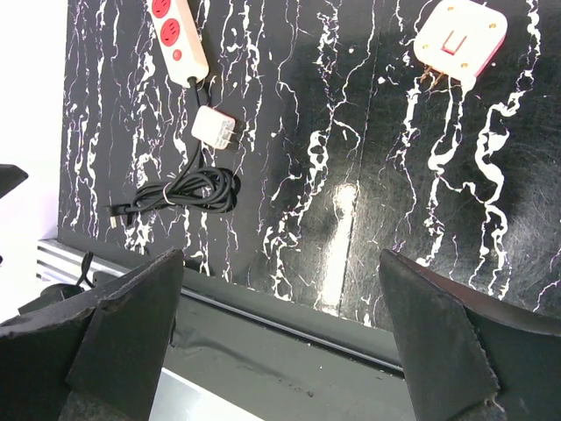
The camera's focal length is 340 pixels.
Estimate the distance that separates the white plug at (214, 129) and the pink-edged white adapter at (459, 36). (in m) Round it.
around 0.28 m
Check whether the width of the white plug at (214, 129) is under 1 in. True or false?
false
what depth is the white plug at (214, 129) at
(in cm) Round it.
around 43 cm
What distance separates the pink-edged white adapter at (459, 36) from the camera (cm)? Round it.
around 30 cm
